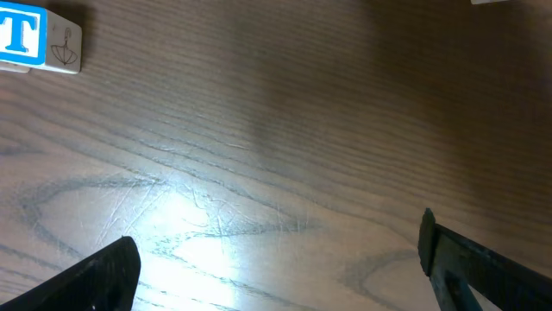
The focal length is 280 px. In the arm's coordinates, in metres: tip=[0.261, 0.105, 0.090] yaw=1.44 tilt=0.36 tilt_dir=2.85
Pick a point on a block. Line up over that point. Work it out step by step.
Block: at (40, 38)
Going straight down, the gripper lands at: (265, 193)
Gap right in the picture ≈ -0.120 m
Gap up in the picture ≈ 0.091 m
Picture right, in the arm's axes = (cos(yaw), sin(yaw)) = (cos(1.44), sin(1.44)) = (0.130, 0.991)
Picture up, in the arm's axes = (-sin(yaw), cos(yaw)) = (-0.991, 0.130)
Move = gap right * picture right + gap up * picture up = -0.120 * (0.130, 0.991) + 0.091 * (-0.991, 0.130) = (-0.106, -0.107) m
Target = tip + move = (0.261, 0.105) + (-0.106, -0.107) = (0.155, -0.002) m
Length of the move = sqrt((-0.106)^2 + (-0.107)^2) = 0.151 m
Lined up already (within 0.02 m)? 0.151 >= 0.02, so no
